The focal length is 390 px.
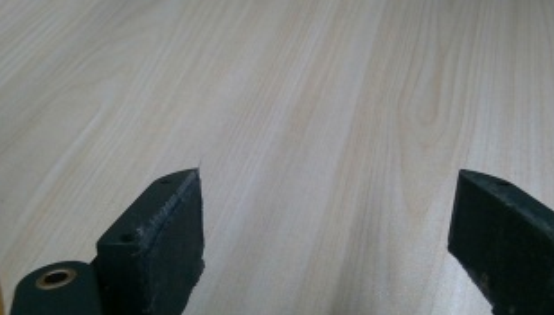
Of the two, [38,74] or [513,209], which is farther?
[38,74]

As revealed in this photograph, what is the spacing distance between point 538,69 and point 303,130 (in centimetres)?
13.6

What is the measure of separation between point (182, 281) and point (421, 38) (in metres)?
0.20

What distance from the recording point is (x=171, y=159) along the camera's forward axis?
0.18 metres

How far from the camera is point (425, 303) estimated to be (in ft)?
0.46

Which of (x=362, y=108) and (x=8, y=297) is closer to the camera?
(x=8, y=297)

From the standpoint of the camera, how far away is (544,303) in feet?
0.23

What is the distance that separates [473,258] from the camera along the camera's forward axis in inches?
3.56

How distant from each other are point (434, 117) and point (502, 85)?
46 millimetres

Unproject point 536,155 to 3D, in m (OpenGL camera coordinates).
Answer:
(0.120, 0.001, -0.175)

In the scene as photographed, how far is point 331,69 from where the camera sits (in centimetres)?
21.4

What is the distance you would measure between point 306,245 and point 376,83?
0.325ft

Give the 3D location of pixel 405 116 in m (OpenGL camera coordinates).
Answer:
(0.064, 0.020, -0.192)

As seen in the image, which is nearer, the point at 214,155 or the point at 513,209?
the point at 513,209

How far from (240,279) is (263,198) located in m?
0.04

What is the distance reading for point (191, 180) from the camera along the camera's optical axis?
0.09 m

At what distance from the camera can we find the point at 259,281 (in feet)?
0.48

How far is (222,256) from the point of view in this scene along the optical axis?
6.06 inches

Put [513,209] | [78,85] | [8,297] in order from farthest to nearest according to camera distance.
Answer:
[78,85], [8,297], [513,209]

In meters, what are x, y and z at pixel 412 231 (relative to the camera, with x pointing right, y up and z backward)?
(0.056, -0.030, -0.156)

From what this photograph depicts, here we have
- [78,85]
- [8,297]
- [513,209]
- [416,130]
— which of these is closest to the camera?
[513,209]

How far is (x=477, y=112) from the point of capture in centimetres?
19.2
